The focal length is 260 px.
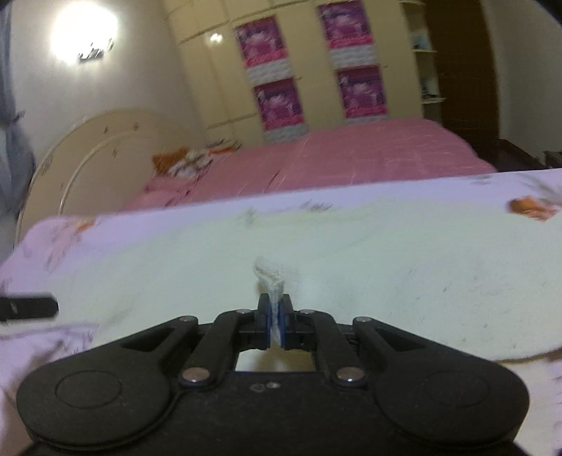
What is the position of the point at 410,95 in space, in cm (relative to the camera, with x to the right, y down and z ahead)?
(117.6, -129.3, 182.9)

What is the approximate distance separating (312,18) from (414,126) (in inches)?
50.99

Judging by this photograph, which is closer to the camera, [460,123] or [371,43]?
[371,43]

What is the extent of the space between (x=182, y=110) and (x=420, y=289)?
2341 millimetres

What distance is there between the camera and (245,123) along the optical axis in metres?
2.37

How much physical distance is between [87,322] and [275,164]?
1277mm

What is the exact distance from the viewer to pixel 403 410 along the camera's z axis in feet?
0.14

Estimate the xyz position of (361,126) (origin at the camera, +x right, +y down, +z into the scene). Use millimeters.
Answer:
(590, -804, 1629)

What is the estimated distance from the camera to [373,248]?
0.829 feet

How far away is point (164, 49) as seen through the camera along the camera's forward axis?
1656 millimetres

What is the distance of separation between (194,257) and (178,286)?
0.05 m

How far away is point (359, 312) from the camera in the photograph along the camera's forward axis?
200 mm

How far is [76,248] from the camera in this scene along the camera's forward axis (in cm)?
45.3

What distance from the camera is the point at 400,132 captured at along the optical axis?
53.94 inches

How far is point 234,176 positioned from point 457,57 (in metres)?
2.60

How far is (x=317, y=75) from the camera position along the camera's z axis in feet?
6.37

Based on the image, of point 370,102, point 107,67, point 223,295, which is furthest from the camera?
point 370,102

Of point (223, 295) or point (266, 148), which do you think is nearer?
point (223, 295)

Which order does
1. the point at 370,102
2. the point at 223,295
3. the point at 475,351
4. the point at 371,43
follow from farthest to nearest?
the point at 370,102 > the point at 371,43 > the point at 223,295 > the point at 475,351

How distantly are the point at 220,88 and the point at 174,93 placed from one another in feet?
1.66

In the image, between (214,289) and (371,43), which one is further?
(371,43)

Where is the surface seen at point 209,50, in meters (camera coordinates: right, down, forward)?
(-0.640, -1.823, 1.940)

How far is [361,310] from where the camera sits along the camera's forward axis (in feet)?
0.66
